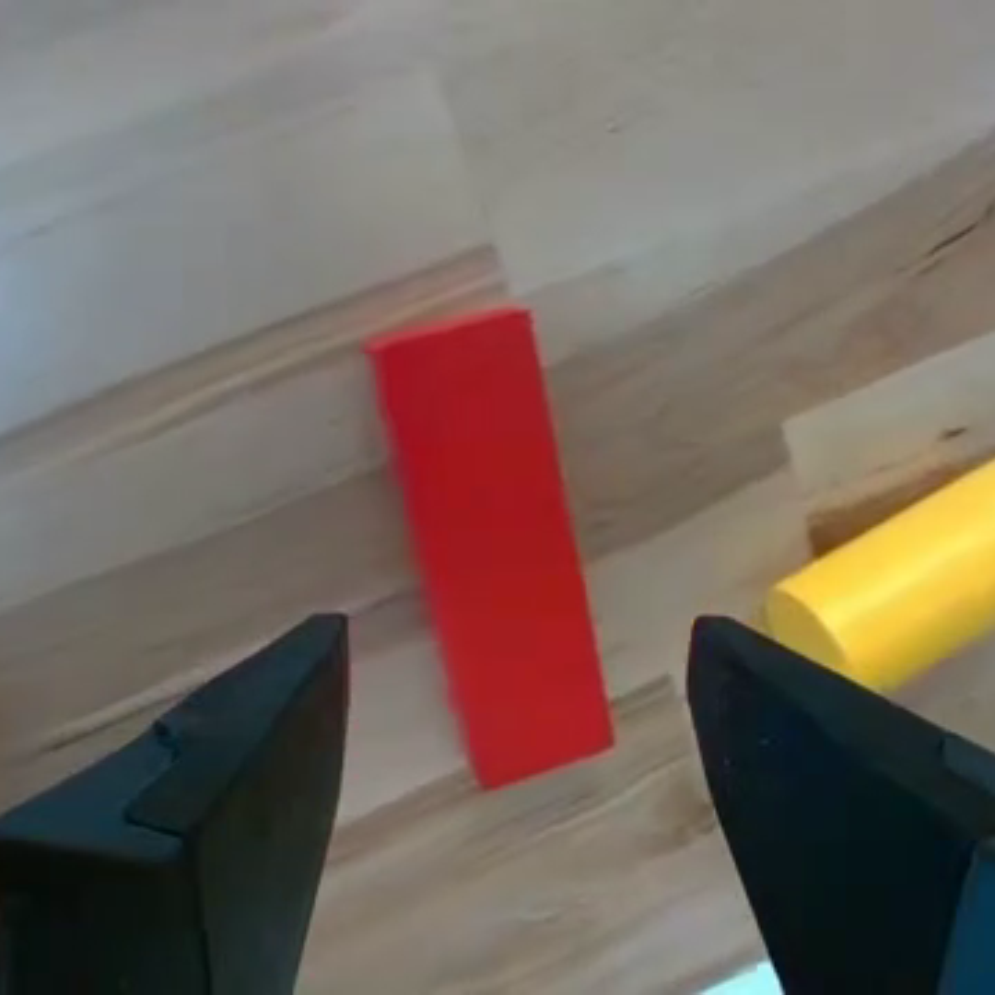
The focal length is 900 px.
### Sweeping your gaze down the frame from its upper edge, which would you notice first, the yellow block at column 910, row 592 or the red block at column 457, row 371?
The red block

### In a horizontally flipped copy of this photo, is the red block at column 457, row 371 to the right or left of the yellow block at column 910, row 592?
Right

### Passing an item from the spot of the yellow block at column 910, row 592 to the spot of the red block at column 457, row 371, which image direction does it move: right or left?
Left

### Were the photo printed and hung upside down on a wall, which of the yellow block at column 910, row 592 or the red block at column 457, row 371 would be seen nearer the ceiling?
The yellow block

